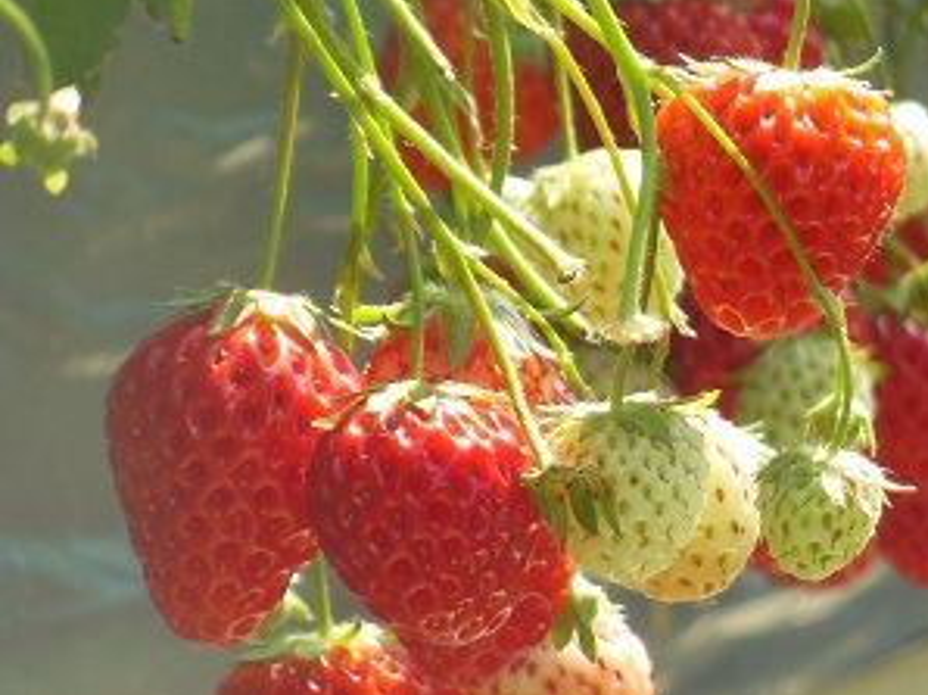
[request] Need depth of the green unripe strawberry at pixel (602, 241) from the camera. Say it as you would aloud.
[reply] Fifty-eight centimetres.
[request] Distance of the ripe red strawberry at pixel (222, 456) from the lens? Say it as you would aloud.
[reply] Fifty-four centimetres.
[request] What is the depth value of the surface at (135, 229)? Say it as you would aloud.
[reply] Seventy-one centimetres.
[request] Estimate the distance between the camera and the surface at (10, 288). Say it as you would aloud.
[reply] Seventy centimetres.
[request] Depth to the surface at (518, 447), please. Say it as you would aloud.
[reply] Fifty-four centimetres.
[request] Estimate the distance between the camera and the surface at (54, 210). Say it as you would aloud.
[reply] Seventy centimetres.
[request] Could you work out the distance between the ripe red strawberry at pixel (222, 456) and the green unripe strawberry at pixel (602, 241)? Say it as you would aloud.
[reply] Seven centimetres.
